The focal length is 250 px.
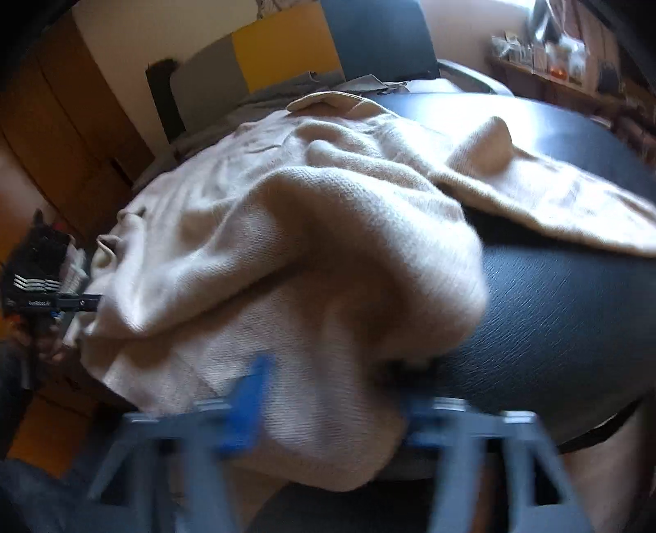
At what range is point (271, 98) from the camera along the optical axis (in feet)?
2.431

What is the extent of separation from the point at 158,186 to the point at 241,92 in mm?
742

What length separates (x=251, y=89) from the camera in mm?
777

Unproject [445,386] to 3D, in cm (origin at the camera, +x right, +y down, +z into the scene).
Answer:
(6.5, 5.7, 12.3)

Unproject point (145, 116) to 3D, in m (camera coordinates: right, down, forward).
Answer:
(-1.092, -1.005, 0.951)

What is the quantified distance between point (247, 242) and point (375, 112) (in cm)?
31.1

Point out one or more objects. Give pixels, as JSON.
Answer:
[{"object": "sweater", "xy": [312, 230]}, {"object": "cluttered shelf", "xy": [566, 70]}, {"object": "black table", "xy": [566, 328]}]

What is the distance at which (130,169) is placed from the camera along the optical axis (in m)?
0.998

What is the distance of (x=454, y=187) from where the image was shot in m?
0.173

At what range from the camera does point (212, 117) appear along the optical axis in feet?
2.836

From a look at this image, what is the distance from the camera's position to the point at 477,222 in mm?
173

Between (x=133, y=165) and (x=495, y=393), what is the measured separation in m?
1.703

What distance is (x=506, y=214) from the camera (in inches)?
6.37

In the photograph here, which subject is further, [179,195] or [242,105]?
[242,105]

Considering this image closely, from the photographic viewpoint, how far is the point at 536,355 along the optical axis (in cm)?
11.2

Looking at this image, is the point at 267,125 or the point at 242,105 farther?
the point at 242,105

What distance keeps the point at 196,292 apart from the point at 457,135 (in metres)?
0.343

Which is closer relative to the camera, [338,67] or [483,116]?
[483,116]
